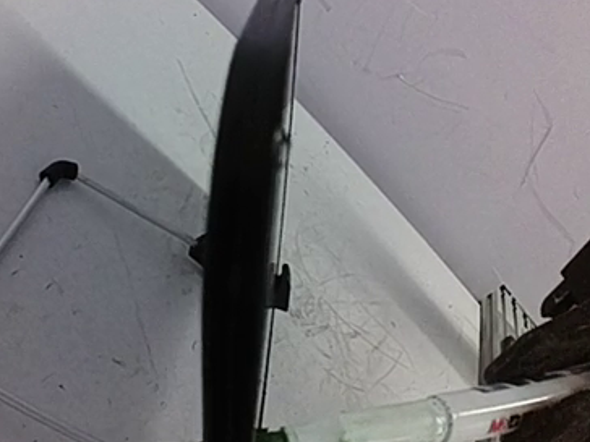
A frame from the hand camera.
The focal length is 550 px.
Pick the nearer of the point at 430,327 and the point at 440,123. the point at 430,327
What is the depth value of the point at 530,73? 61.7 cm
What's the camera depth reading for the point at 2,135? 28.9 cm
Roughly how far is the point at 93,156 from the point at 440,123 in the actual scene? 45.8 cm
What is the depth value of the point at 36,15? 39.2 cm
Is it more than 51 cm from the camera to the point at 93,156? no
